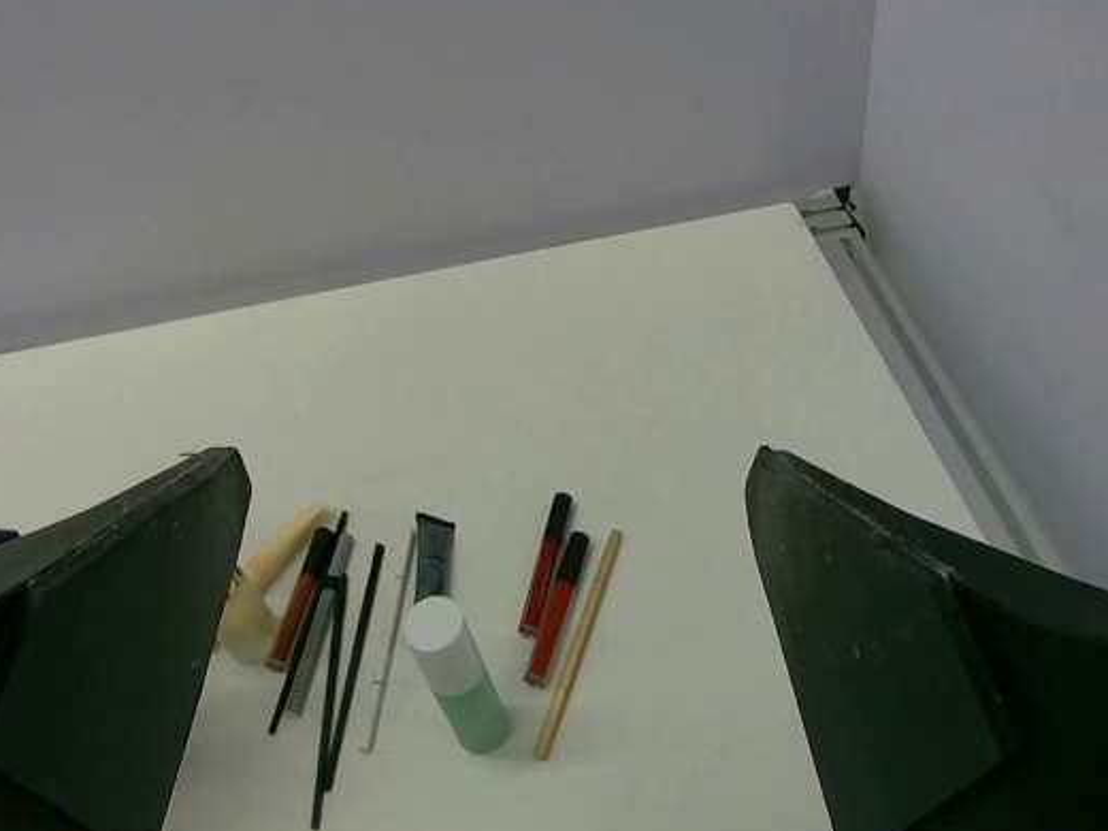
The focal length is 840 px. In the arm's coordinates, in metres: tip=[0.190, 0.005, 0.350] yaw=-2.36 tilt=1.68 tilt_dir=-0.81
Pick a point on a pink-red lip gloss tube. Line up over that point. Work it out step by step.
Pink-red lip gloss tube: pixel (557, 523)
Where the gripper would land: below the picture
Gap right in the picture ≈ -0.033 m
Gap up in the picture ≈ 0.239 m
Picture right, in the arm's axes = (cos(yaw), sin(yaw)) = (cos(-2.36), sin(-2.36)) = (-0.710, -0.704)
Picture up, in the arm's axes = (-sin(yaw), cos(yaw)) = (0.704, -0.710)
Move = gap right × picture right + gap up × picture up = -0.033 × (-0.710, -0.704) + 0.239 × (0.704, -0.710) = (0.192, -0.146) m
Goal = tip + move = (0.190, 0.005) + (0.192, -0.146) = (0.382, -0.141) m
Length of the move = √(0.192² + (-0.146)²) = 0.241 m
Lined up already (within 0.02 m)? 0.241 ≥ 0.02, so no
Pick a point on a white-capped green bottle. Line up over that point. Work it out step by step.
White-capped green bottle: pixel (440, 638)
Where the gripper would land: below the picture
Gap right in the picture ≈ -0.078 m
Gap up in the picture ≈ 0.103 m
Picture right, in the arm's axes = (cos(yaw), sin(yaw)) = (cos(-2.36), sin(-2.36)) = (-0.710, -0.704)
Picture up, in the arm's axes = (-sin(yaw), cos(yaw)) = (0.704, -0.710)
Move = gap right × picture right + gap up × picture up = -0.078 × (-0.710, -0.704) + 0.103 × (0.704, -0.710) = (0.128, -0.018) m
Goal = tip + move = (0.190, 0.005) + (0.128, -0.018) = (0.318, -0.013) m
Length of the move = √(0.128² + (-0.018)²) = 0.129 m
Lined up already (within 0.02 m)? 0.129 ≥ 0.02, so no
